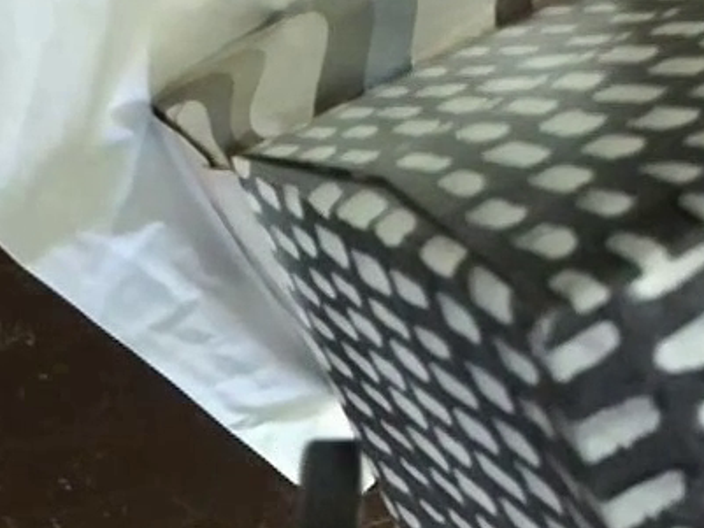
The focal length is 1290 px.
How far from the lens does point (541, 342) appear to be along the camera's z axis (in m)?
0.131

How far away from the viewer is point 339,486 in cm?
14.6

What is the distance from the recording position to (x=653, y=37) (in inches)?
7.66

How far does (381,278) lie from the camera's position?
18.1 cm

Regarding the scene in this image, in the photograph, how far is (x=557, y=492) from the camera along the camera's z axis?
0.485 feet

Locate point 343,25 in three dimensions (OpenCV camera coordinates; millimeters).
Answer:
(-2, -54, 299)

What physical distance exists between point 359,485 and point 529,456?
0.021 meters

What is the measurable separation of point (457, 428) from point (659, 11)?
7.9cm

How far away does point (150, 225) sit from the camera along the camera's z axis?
1.224ft

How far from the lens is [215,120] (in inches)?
11.93

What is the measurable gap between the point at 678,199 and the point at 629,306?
1.5 cm

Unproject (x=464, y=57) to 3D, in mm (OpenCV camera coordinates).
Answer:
(21, -37, 236)

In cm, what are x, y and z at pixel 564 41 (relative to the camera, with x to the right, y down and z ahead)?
(3.6, -3.7, 21.6)

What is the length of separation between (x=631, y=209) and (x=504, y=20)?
0.424 ft

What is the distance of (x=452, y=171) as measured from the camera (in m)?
0.175

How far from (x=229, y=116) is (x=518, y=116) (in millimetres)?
121

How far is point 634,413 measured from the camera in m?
0.134
